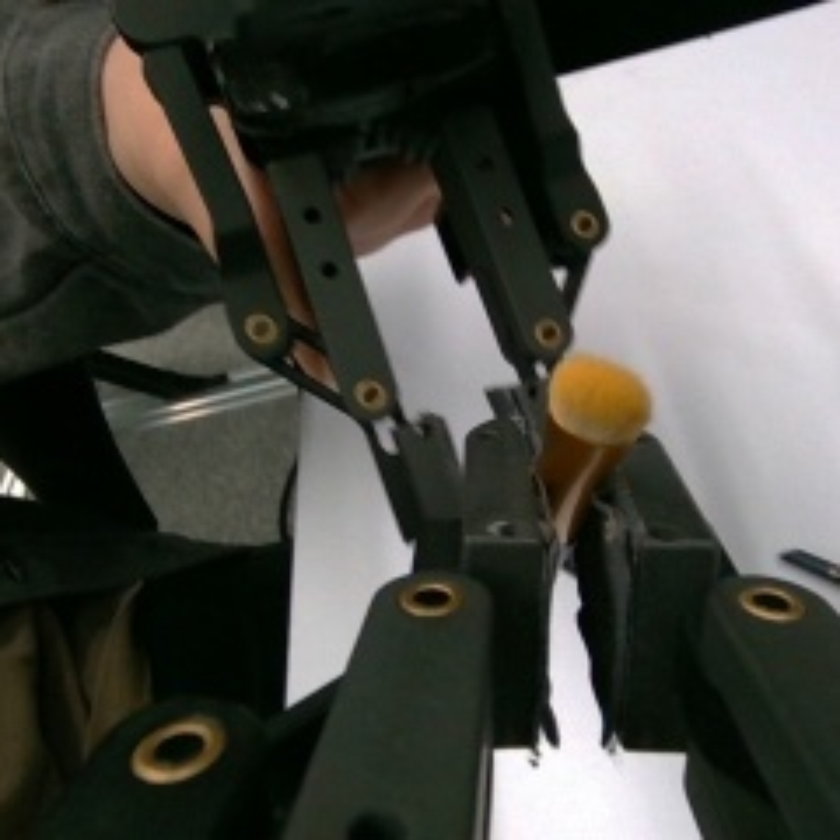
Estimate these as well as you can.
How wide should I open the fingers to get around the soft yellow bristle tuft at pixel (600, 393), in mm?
11 mm
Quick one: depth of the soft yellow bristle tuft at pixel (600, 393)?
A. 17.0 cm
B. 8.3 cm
B.
